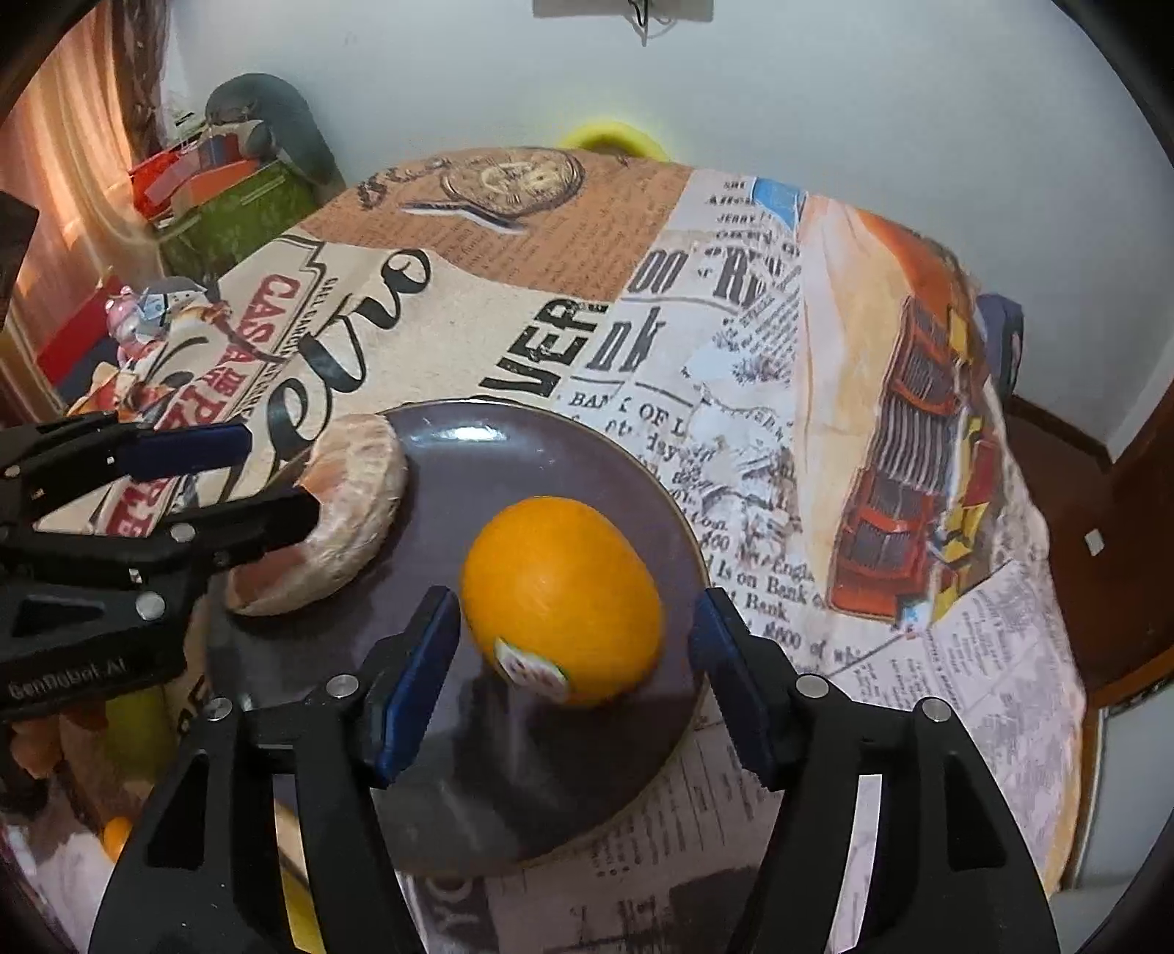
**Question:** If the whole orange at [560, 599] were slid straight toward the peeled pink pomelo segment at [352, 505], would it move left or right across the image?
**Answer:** left

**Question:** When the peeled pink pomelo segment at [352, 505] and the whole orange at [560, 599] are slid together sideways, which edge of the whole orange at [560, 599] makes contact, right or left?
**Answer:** left

